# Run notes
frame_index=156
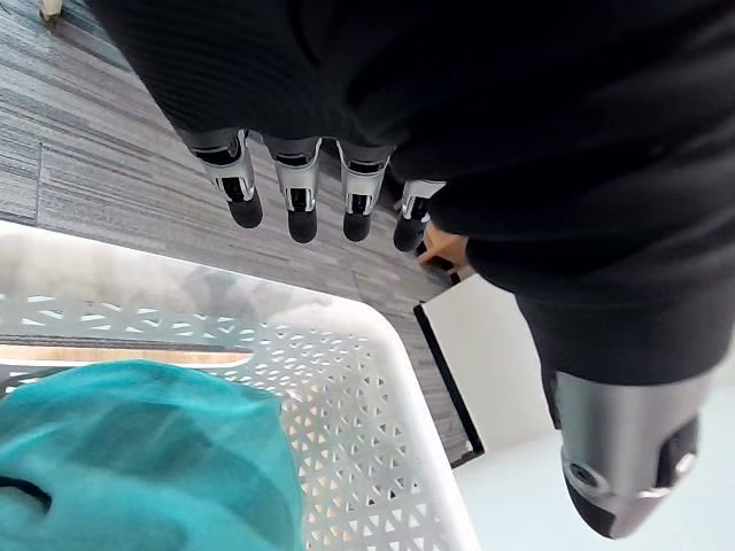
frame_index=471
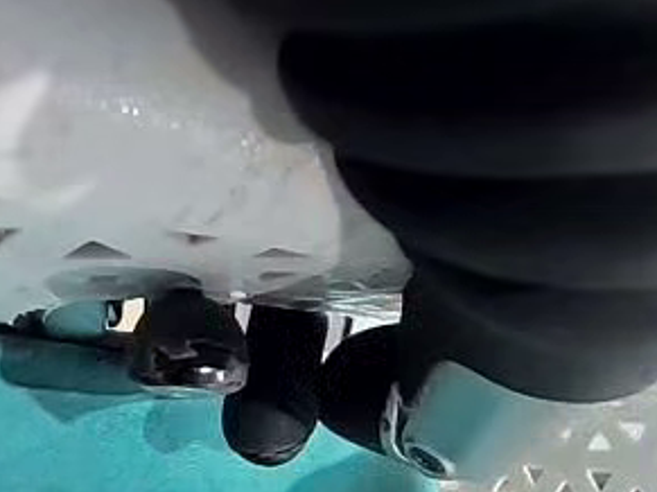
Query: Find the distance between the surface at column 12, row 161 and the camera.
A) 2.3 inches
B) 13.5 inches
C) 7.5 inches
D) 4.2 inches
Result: A)
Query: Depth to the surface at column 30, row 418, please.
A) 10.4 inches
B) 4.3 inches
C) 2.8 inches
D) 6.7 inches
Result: B)
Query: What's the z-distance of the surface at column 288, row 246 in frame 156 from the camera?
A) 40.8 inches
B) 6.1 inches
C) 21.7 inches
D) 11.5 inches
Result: A)
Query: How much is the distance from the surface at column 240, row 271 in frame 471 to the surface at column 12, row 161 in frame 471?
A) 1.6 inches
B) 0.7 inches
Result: A)
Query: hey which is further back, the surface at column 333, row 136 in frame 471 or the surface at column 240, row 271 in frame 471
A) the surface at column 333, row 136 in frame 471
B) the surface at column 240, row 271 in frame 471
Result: B)
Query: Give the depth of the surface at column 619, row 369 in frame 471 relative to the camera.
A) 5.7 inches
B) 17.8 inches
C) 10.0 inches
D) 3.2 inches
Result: D)
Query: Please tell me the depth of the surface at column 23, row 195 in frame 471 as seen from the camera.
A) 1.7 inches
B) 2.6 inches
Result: B)
